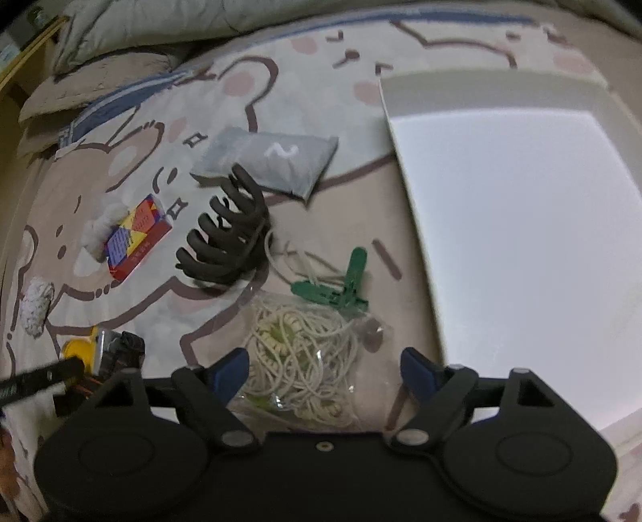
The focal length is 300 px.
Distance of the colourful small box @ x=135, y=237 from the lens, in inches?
Roughly 10.6 inches.

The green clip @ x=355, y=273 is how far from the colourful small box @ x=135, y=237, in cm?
Roughly 24.1 centimeters.

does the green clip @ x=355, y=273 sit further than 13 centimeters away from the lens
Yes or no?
Yes.

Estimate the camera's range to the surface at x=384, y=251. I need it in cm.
Roughly 21.3 centimeters.

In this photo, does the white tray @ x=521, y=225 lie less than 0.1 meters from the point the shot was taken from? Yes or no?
No.

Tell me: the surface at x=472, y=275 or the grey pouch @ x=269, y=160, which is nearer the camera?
The surface at x=472, y=275.

